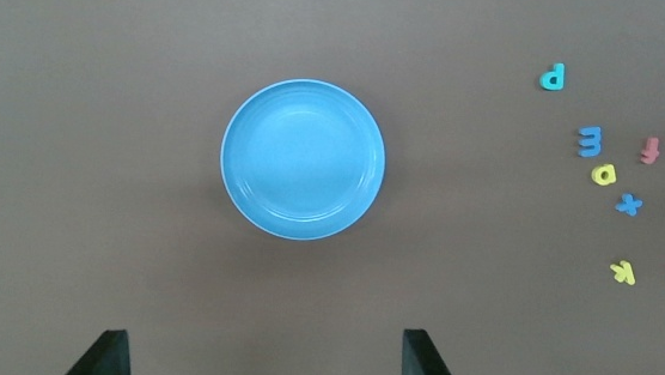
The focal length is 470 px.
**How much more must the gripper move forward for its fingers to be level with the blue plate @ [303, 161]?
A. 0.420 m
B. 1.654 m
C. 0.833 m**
A.

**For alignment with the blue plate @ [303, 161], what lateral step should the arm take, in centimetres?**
1.8 cm right

